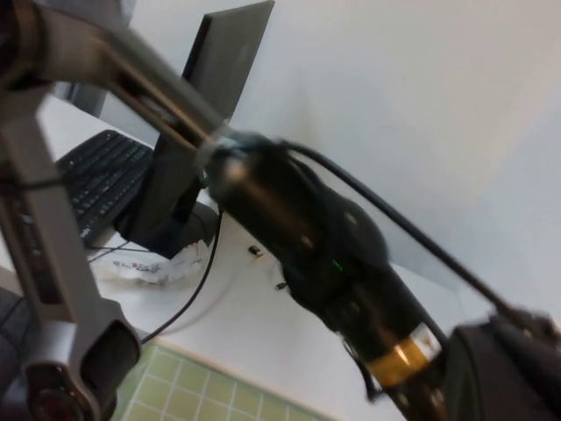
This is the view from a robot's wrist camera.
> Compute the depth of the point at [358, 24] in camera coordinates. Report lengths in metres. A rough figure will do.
1.14 m
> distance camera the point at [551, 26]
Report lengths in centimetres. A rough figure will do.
106 cm
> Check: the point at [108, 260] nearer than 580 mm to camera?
no
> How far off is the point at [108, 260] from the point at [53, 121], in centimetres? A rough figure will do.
43 cm
